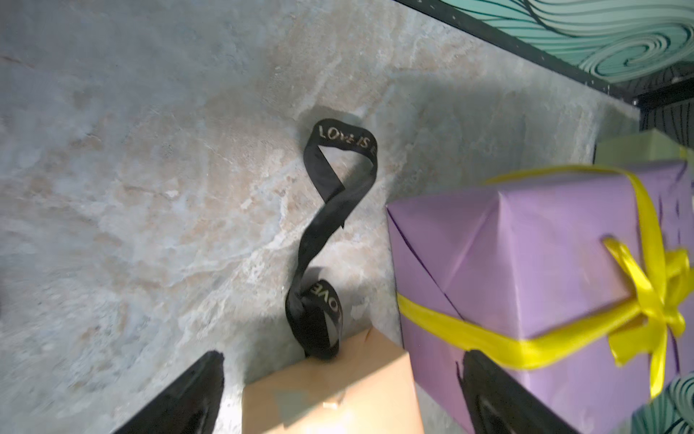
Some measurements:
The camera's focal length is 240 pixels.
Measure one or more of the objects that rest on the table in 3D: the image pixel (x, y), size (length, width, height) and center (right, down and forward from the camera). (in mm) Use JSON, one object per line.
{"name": "black ribbon", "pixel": [314, 314], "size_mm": [192, 67, 34], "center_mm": [-10, 17, 216]}

